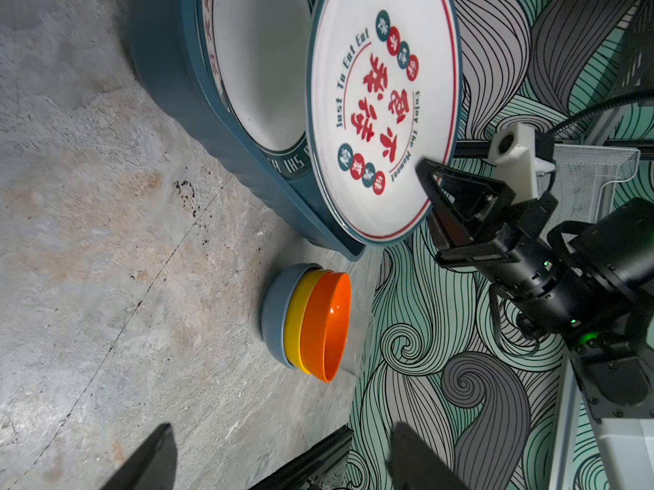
### Can you tell how far the spot at <68, 311> is from the camera (cm)? Number only.
16.5

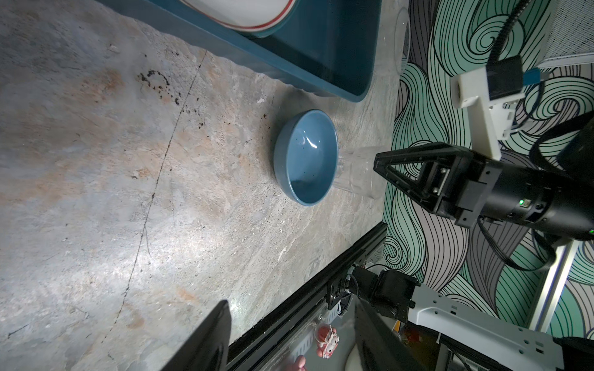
### Can you tell how far the spot at <121, 214> is from the camera (cm)? Number only.
16.1

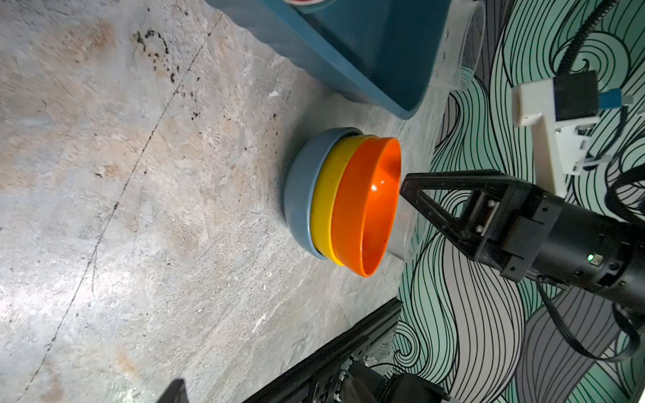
### Can you tell how far the spot at <33, 146> is from the camera (cm)? Number only.
13.0

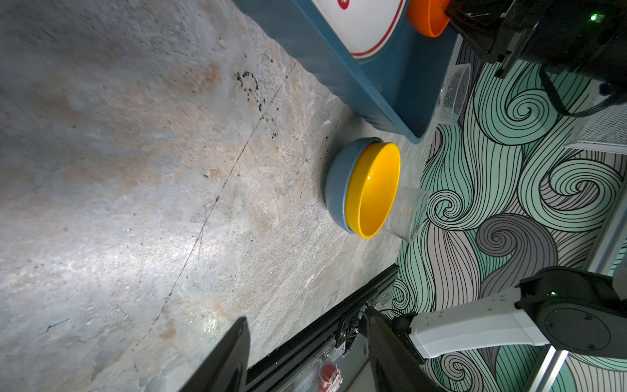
### Can you tell how far the spot at <496, 260> is from the camera (cm)? Number only.
62.9

